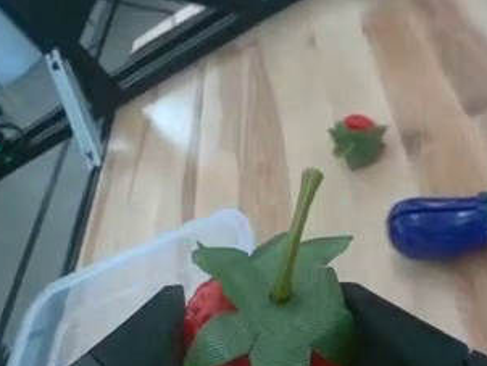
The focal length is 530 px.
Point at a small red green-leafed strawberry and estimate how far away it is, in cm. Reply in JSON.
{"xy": [358, 133], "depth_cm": 35.0}
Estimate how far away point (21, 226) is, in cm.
277.6
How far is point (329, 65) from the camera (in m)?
0.467
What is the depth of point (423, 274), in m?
0.291
